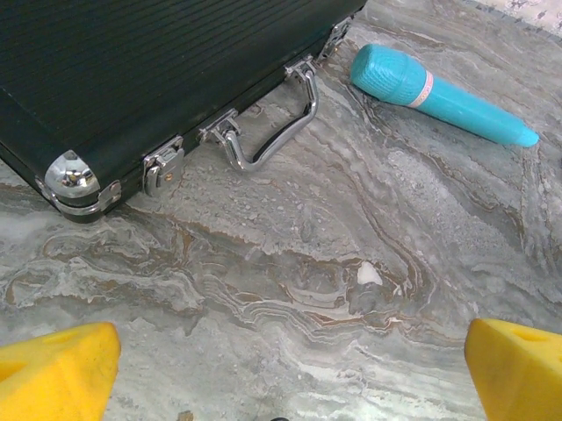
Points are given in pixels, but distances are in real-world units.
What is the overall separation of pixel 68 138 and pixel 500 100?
47.0 cm

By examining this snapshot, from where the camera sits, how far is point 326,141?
0.959 feet

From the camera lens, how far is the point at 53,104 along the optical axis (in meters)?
0.15

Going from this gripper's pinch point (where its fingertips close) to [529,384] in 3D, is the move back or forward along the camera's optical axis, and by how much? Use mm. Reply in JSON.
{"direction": "back", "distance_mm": 23}

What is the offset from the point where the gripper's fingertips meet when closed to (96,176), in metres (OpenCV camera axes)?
(-0.086, -0.050, 0.061)

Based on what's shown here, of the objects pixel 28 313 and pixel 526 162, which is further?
pixel 526 162

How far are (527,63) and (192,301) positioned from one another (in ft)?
1.87

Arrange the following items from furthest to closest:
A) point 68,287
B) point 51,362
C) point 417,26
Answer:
point 417,26 → point 68,287 → point 51,362

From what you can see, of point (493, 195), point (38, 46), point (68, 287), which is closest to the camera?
point (38, 46)

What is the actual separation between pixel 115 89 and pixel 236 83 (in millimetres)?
69

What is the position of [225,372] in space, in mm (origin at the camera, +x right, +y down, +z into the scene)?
(-34, 92, 196)

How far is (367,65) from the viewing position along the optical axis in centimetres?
29.8

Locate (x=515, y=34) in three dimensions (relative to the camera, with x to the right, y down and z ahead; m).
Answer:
(0.354, -0.271, 0.522)

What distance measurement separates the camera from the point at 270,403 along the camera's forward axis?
199 millimetres

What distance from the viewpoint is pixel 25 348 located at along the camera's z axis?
76mm

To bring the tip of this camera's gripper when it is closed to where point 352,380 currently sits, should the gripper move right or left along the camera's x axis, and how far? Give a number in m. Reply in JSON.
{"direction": "right", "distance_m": 0.042}

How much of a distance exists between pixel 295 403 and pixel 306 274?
79 millimetres

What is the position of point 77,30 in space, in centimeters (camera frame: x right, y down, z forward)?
(-10.5, -9.1, 17.2)

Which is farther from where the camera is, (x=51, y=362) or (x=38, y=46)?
(x=38, y=46)

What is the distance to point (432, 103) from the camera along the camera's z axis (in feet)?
1.08

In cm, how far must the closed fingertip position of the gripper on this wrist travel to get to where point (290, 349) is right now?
13.2

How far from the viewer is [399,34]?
0.40 meters

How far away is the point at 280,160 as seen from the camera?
0.27 m

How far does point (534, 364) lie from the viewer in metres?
0.07

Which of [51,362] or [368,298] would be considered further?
[368,298]

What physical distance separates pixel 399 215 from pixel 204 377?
0.642ft

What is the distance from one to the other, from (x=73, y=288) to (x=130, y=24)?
14.6cm
